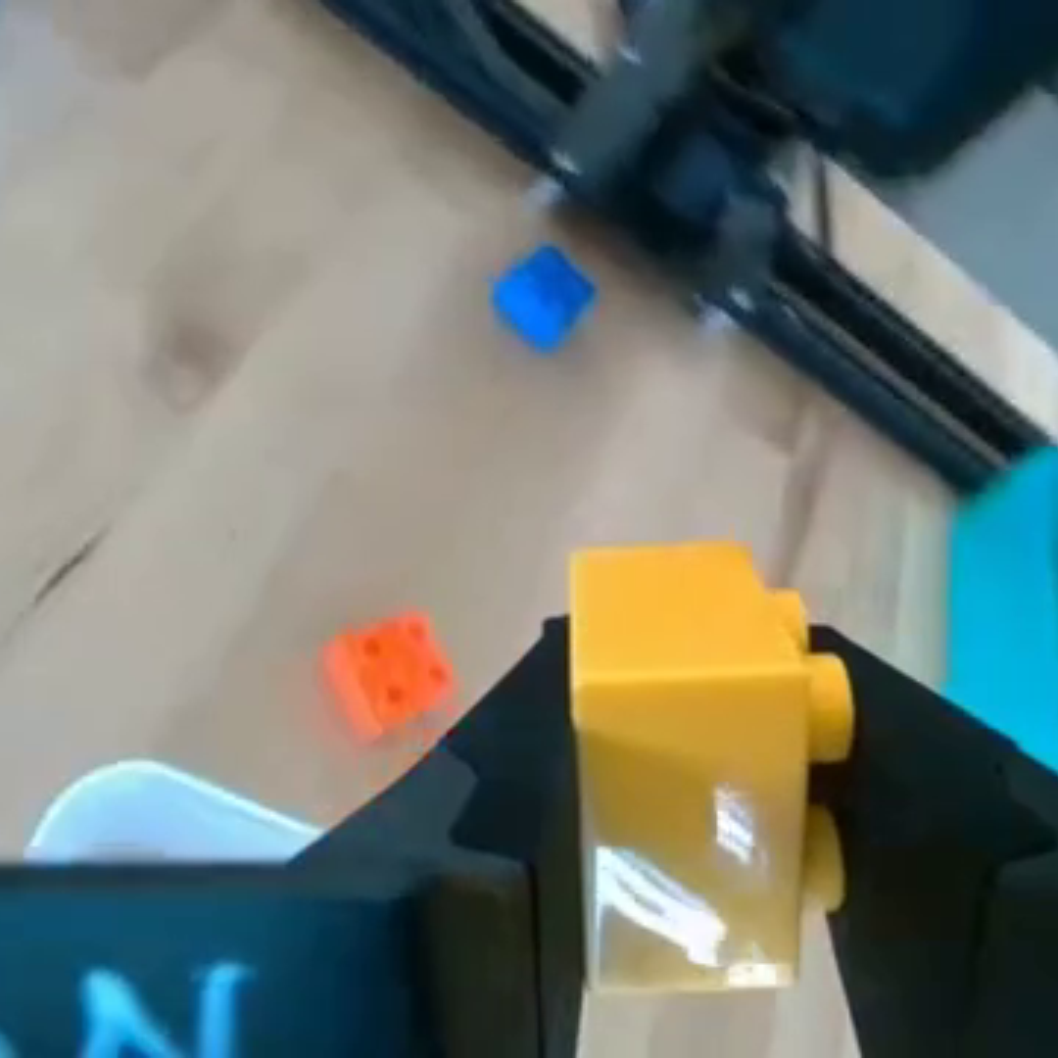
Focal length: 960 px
Which side of the yellow block at 709,695 would I tap, left or right as seen in the image, to move it farther from the blue block at 545,292?
Options: right | left
left
To bring the camera into contact with one of the yellow block at 709,695 or the blue block at 545,292, which needs less travel?
Options: the blue block | the yellow block
the yellow block
Numbering them 1 and 2 from the right in this photo, which gets number 1, the yellow block at 709,695 or the blue block at 545,292?
Options: the blue block | the yellow block
the yellow block
